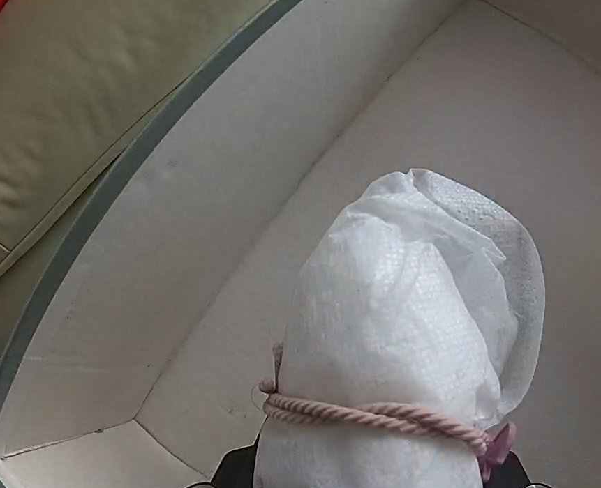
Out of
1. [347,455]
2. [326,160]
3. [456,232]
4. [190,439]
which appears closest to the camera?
[347,455]

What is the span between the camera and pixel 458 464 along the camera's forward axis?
60 mm

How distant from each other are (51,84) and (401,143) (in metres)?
0.363

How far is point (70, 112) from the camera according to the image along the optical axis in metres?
0.364

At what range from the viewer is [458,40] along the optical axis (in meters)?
0.192

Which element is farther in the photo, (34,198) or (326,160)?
(34,198)

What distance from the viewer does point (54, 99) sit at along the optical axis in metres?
0.357

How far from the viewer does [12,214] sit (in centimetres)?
36.4

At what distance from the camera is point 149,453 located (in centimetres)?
15.3

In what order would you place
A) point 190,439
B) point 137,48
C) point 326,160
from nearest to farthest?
point 190,439 → point 326,160 → point 137,48

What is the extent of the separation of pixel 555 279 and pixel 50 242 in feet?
1.541

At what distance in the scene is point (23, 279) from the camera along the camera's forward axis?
41.8 cm

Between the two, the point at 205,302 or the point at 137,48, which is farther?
the point at 137,48

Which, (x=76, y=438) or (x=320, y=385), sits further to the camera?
(x=76, y=438)

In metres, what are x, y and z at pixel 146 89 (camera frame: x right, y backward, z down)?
(-0.155, -0.389, -0.154)

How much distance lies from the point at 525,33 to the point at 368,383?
0.212 metres

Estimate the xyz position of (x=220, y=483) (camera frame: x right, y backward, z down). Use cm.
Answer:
(-1.9, -8.0, 4.9)

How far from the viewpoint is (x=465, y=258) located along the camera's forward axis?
8.7cm

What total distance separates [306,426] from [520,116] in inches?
6.84

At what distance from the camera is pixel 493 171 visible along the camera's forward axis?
172 millimetres

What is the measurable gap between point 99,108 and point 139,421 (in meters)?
0.321

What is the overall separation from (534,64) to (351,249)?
17.4cm

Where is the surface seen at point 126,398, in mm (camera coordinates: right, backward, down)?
(-69, -149, 56)
